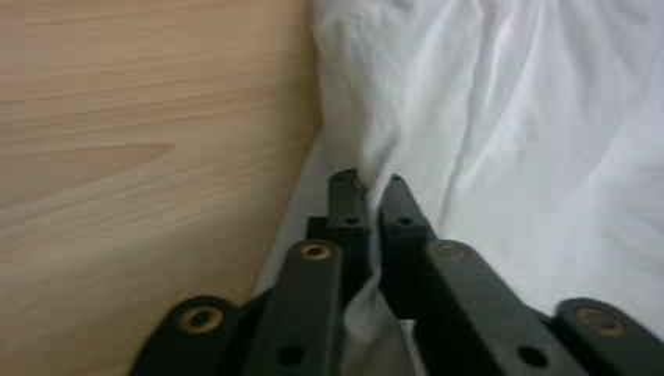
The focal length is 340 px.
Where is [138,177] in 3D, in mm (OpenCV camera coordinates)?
(-62, -3, 108)

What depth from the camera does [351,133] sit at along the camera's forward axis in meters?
0.112

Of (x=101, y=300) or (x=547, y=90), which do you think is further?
(x=547, y=90)

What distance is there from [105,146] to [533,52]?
0.205 m

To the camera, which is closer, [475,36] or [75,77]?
[75,77]

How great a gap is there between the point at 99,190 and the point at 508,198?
0.153 m

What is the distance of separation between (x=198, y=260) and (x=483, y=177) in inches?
4.40

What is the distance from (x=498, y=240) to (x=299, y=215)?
8.1cm

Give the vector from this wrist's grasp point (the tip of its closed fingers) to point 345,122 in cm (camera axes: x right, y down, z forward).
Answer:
(-0.5, -2.9, 0.1)

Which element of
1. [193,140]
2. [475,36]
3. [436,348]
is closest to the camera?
[436,348]

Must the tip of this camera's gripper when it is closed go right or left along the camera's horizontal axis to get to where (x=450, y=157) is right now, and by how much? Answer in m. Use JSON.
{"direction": "right", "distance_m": 0.037}

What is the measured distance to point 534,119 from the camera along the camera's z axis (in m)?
0.168

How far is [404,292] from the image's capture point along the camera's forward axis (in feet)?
0.268

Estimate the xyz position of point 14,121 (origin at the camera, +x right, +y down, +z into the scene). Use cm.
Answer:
(-9.7, -2.0, 10.3)

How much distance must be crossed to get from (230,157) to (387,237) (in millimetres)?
67

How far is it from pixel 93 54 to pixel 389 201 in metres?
0.114

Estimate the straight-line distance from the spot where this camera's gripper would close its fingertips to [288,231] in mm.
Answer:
26

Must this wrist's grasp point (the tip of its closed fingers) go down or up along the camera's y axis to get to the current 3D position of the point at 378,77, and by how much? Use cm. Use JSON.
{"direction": "up", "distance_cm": 4.7}

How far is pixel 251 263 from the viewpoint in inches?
4.33

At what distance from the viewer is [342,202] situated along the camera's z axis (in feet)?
0.287

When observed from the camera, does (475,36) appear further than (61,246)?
Yes

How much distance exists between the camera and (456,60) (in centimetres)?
15.8

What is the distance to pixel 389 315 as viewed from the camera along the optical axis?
0.084 m

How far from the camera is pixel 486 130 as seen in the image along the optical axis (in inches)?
5.77

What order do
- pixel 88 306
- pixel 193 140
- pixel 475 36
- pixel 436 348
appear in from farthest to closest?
1. pixel 475 36
2. pixel 193 140
3. pixel 88 306
4. pixel 436 348

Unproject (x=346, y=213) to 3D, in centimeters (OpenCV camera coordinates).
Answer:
(0.4, 0.6, 8.3)

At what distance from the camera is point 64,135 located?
10.6 cm
